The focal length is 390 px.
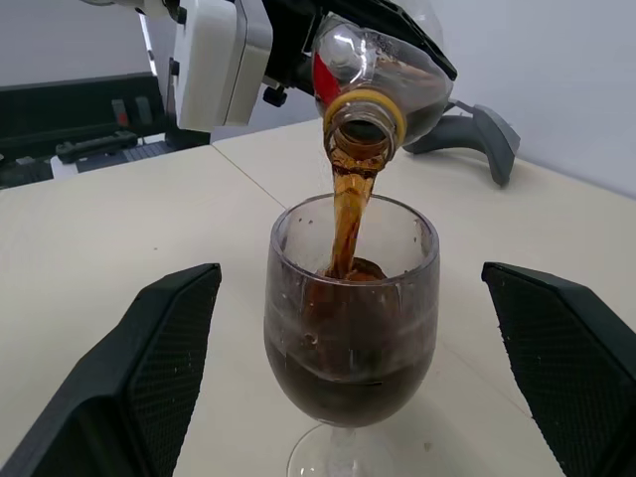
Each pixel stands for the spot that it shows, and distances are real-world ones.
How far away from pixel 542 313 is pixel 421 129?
9.2 centimetres

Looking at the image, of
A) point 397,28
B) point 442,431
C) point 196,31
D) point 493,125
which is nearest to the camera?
point 196,31

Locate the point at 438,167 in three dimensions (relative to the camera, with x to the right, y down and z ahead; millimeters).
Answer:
(191, -105, 578)

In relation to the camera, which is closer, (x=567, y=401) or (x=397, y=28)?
(x=567, y=401)

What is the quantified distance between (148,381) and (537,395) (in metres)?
0.075

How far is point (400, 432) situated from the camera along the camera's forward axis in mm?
255

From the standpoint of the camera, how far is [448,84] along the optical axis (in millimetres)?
150

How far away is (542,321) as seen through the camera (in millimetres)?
78

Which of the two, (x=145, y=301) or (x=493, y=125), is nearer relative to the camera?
(x=145, y=301)

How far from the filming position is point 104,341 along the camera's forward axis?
0.211 feet

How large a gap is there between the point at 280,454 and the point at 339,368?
15.0cm

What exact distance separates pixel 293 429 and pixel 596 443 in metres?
0.224

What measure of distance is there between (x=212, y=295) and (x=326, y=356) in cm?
5.3

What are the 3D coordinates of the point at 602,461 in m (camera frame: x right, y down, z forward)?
(0.047, 0.036, 0.063)

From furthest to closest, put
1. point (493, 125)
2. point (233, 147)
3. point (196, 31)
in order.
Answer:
point (233, 147), point (493, 125), point (196, 31)

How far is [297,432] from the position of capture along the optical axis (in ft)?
0.843

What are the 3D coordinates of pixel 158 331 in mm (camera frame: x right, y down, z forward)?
(-25, 16, 65)

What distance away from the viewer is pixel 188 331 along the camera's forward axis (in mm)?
77

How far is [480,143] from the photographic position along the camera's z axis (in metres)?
0.559

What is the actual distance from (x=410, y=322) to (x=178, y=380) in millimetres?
84

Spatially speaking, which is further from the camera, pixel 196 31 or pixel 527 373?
pixel 196 31

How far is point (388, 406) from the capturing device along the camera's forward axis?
0.466 ft

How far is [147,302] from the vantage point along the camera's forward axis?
7.2 centimetres
